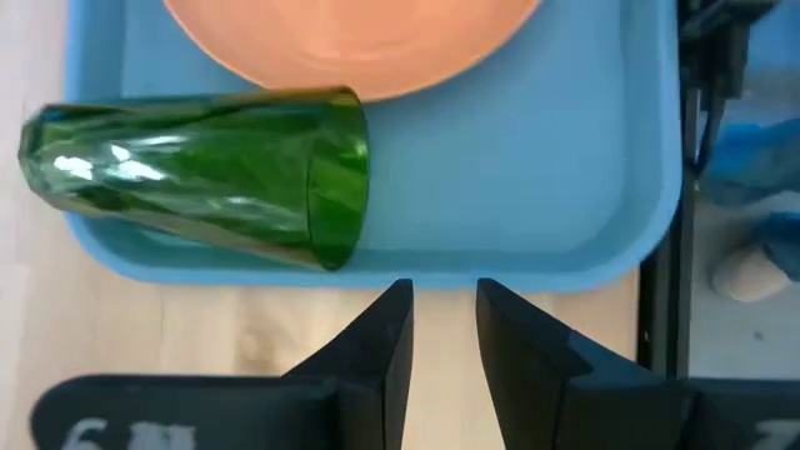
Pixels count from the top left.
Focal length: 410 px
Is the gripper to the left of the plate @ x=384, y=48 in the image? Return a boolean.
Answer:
false
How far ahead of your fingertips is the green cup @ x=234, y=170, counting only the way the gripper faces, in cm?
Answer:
8.8
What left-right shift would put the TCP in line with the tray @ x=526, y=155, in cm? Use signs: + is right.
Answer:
6.7
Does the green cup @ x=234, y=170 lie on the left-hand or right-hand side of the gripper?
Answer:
left
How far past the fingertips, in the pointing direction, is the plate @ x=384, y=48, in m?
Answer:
0.187
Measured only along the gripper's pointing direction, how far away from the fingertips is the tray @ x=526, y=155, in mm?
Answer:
159
